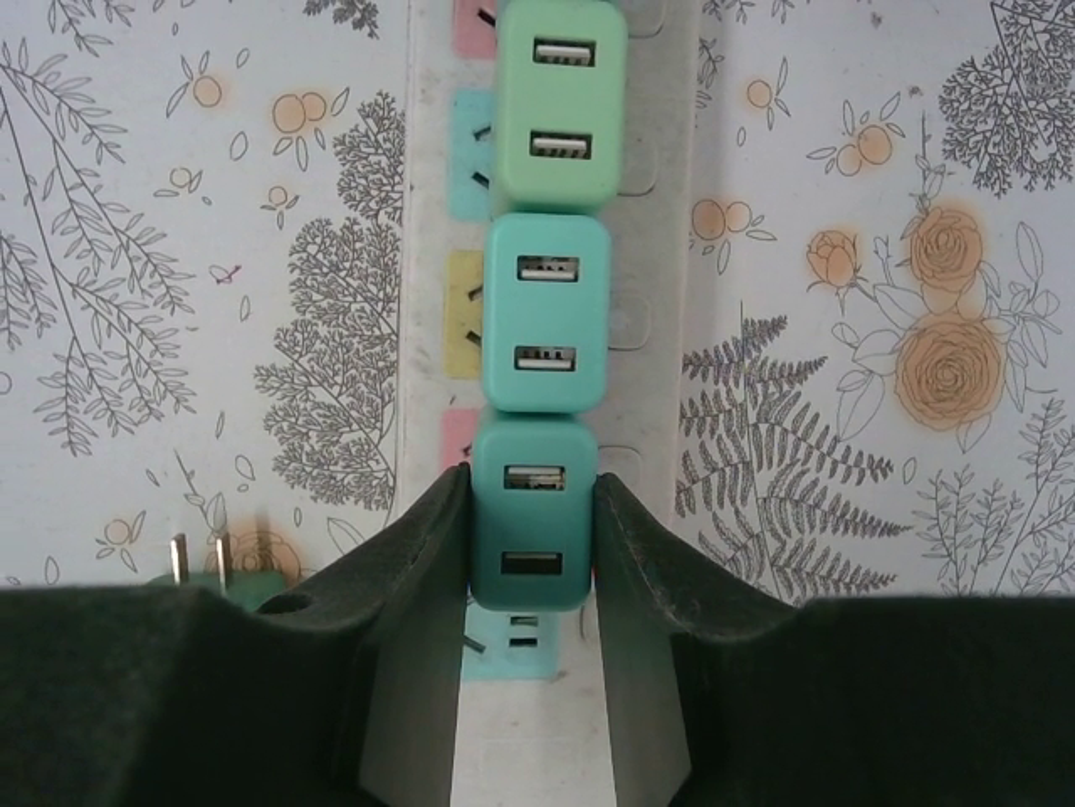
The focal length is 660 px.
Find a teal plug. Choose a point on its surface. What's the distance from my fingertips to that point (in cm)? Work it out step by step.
Where the fingertips would meet: pixel (533, 486), depth ≈ 14.9 cm
Teal plug: pixel (531, 463), depth ≈ 13.5 cm
Ahead = object depth − fingertip depth = 13.5 − 14.9 = -1.4 cm
Right of the fingertips ≈ 0.0 cm
Down from the fingertips ≈ -0.6 cm
Straight-line distance = √(ahead² + right² + down²) = √((-1.4)² + 0.0² + (-0.6)²) = 1.5 cm
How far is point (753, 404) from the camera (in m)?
0.219
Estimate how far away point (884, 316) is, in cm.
22.1
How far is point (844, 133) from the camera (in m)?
0.214
